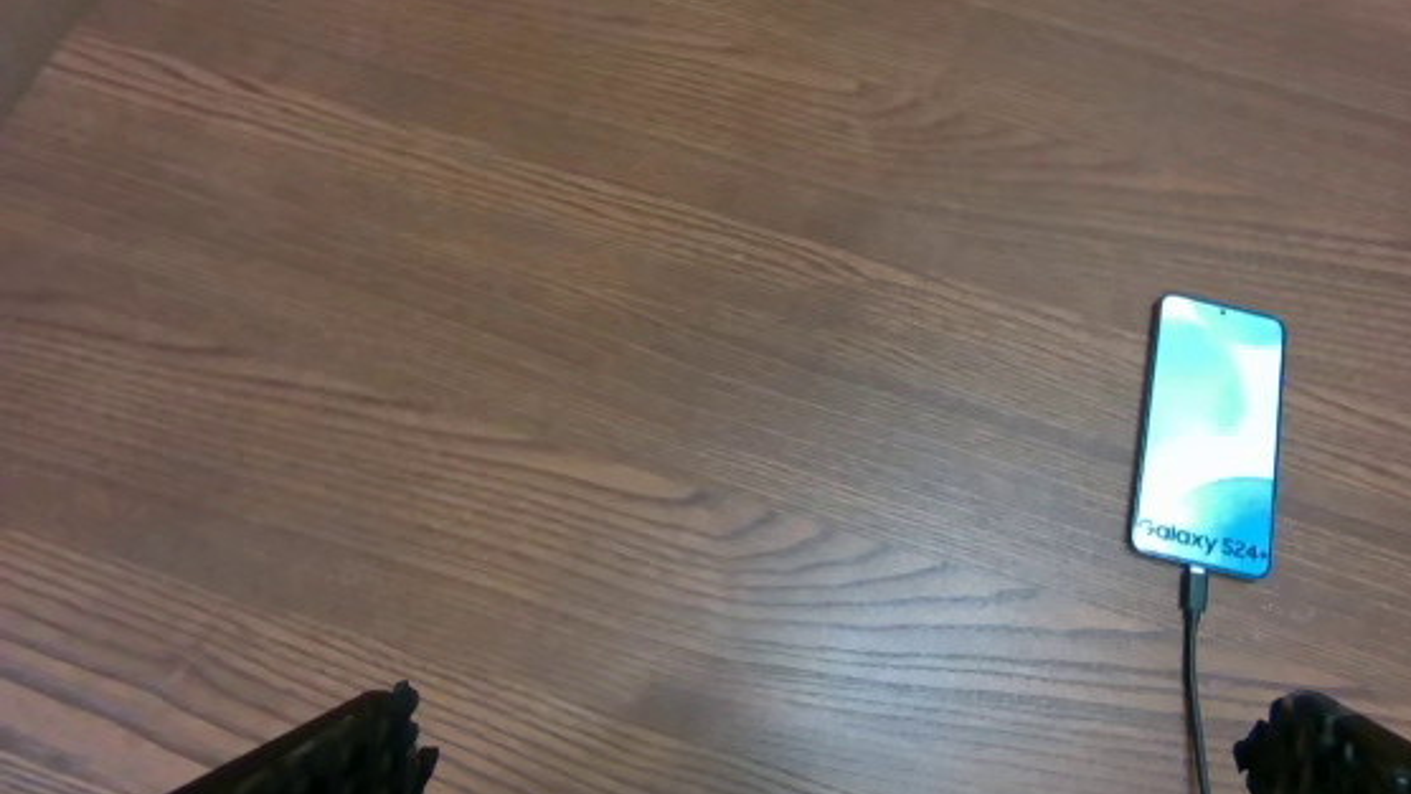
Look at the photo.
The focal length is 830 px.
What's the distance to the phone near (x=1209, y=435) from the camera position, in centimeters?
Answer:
46
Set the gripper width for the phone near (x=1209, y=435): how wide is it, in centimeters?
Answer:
8
